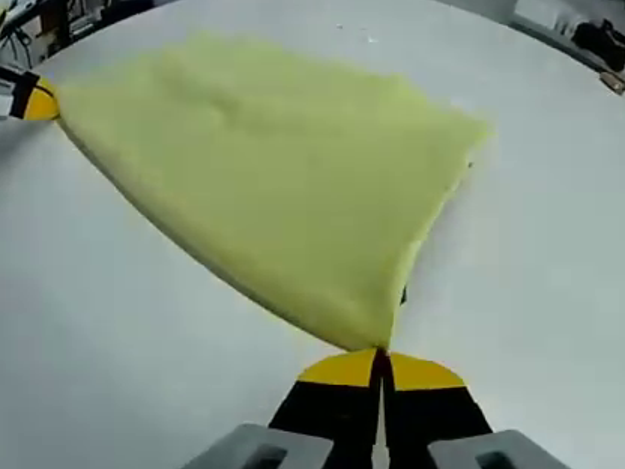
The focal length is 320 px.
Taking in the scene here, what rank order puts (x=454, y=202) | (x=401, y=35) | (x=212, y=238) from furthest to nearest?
(x=401, y=35) → (x=454, y=202) → (x=212, y=238)

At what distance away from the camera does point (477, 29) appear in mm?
512

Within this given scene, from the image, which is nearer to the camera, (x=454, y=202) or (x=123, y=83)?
(x=454, y=202)

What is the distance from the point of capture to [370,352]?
0.104m

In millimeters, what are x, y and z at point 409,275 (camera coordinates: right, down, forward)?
(45, 20, 144)

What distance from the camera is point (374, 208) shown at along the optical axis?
161 millimetres

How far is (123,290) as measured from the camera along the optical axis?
13.3 centimetres

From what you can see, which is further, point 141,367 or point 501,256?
point 501,256

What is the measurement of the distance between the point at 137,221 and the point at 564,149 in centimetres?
35.4

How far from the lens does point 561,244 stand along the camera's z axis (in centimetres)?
15.6

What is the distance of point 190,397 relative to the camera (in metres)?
0.106

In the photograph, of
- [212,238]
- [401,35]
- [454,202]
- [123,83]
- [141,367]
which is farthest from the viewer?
[401,35]

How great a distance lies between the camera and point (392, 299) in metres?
0.130

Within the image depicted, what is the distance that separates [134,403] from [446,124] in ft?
0.858

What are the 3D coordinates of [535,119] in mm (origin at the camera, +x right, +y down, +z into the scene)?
(232, -121, 259)

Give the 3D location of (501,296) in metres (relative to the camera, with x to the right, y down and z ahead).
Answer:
(0.092, 0.033, 0.136)

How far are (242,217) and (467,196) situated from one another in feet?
0.438

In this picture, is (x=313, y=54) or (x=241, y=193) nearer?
(x=241, y=193)

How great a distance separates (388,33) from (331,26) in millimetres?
85

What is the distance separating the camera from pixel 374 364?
0.097m

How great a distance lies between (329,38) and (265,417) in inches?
15.73

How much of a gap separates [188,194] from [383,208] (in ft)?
0.348

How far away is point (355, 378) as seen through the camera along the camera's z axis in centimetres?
8.9
